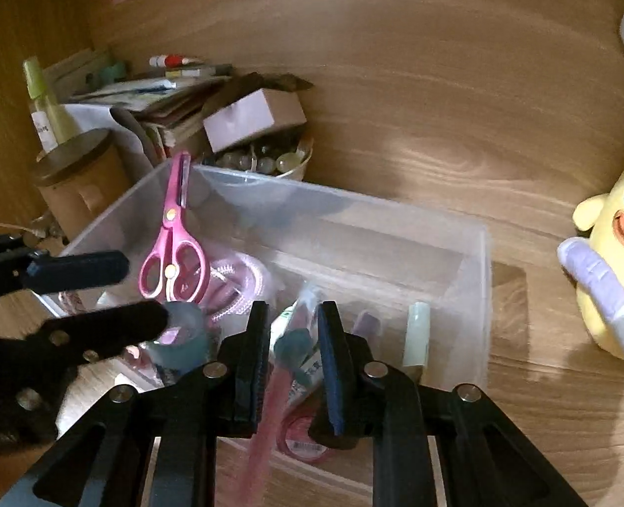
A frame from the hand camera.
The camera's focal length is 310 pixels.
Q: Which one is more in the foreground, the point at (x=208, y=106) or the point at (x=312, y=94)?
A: point at (x=208, y=106)
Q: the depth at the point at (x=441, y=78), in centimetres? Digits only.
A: 21
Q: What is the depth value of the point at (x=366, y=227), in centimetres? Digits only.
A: 21
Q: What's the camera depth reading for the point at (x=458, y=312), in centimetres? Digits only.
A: 18
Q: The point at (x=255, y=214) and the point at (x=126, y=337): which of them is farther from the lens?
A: point at (x=255, y=214)
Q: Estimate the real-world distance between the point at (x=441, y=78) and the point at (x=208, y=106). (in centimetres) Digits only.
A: 20
